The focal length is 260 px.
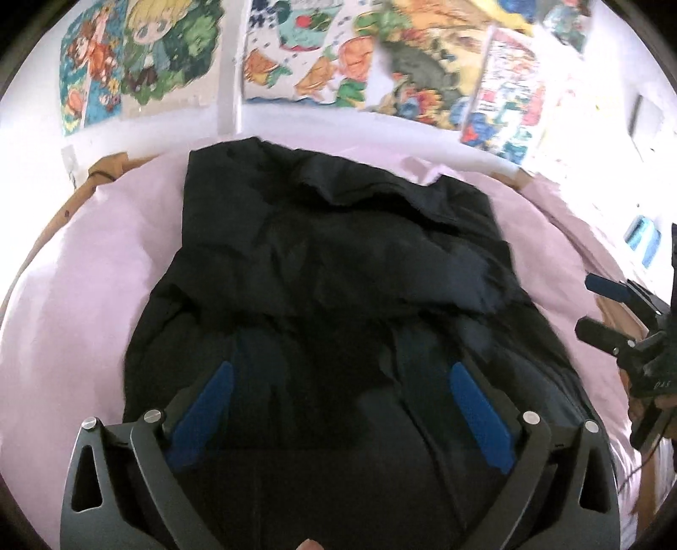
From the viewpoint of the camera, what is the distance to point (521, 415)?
62mm

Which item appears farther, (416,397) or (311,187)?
(311,187)

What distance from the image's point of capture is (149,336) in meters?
0.184

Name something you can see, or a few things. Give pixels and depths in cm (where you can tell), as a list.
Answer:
- black jacket (338, 262): 26.7 cm
- postered wall (330, 64): 38.5 cm
- pink bed (105, 262)

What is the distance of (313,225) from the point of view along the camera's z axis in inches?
11.45

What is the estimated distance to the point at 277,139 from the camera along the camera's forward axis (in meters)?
0.444

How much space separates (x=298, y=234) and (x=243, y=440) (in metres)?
0.215

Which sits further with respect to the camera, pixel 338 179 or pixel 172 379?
pixel 338 179

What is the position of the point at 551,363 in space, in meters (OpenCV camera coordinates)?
(0.282, 0.105, 0.245)

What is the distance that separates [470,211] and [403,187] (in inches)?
6.48

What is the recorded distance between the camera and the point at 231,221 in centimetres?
26.6

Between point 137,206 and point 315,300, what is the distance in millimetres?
274

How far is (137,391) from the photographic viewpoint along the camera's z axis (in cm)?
14.8

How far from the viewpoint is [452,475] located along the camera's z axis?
16.3cm

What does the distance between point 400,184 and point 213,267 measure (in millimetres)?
259

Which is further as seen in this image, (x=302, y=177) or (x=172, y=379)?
(x=302, y=177)

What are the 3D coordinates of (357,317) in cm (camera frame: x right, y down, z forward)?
(1.8, 3.3, 25.9)

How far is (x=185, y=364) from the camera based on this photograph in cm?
18.2
